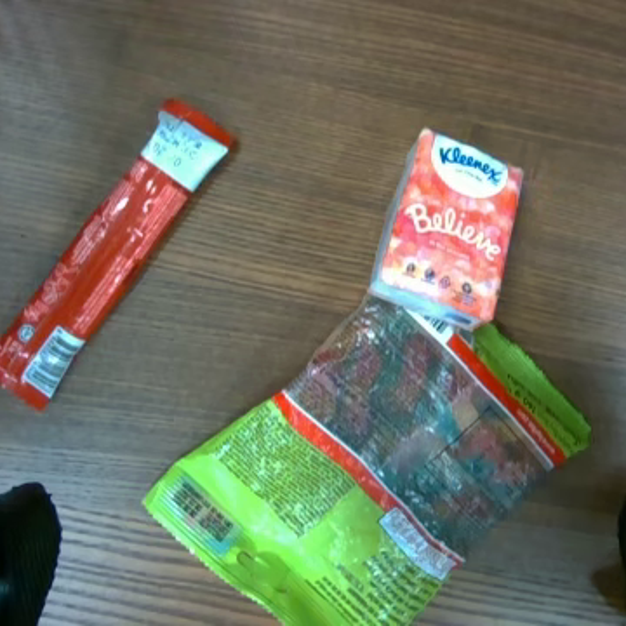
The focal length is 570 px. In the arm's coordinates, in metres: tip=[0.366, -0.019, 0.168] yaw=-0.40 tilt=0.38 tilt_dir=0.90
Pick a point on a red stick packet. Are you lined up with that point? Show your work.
Red stick packet: pixel (25, 362)
Spot straight below the gripper: (301, 351)
Offset right in the image ≈ -0.124 m
Offset up in the image ≈ -0.002 m
Image right, in the arm's axes = (cos(yaw), sin(yaw)) = (cos(-0.40), sin(-0.40)) = (0.921, -0.389)
Image up, in the arm's axes = (-sin(yaw), cos(yaw)) = (0.389, 0.921)
Move = offset right · image right + offset up · image up = -0.124 · (0.921, -0.389) + (-0.002) · (0.389, 0.921) = (-0.115, 0.046) m
New position = tip + move = (0.366, -0.019) + (-0.115, 0.046) = (0.251, 0.027) m
Distance to move = √((-0.115)² + 0.046²) = 0.124 m
Lined up (within 0.02 m)? 0.124 ≥ 0.02, so no
